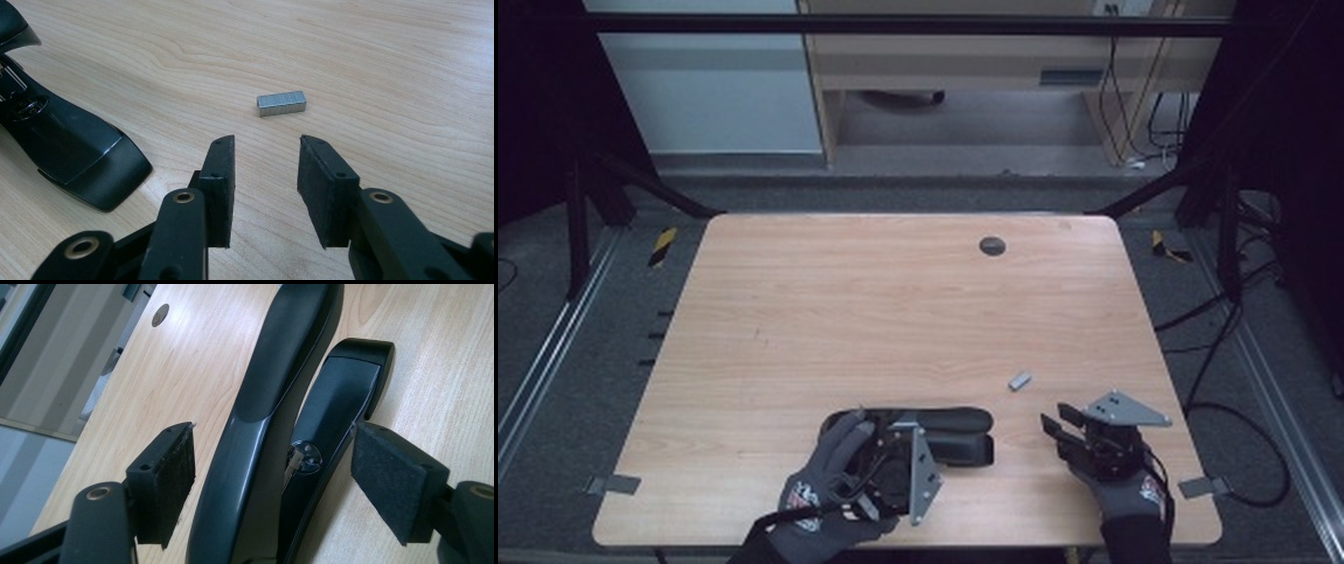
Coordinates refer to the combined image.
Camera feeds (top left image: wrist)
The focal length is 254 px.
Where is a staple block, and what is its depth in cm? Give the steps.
Pixel: (282, 102)
Edge pixels: (258, 106), (306, 100)
Apparent size = sqrt((306 - 258)^2 + (106 - 100)^2) = 48 px
True size: about 3.5 cm
Distance from the camera = focal length * true size / apparent size = 254 * 3.5 / 48 = 18.5 cm
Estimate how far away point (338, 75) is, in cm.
21.4
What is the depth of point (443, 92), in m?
0.20
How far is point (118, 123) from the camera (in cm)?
19.3
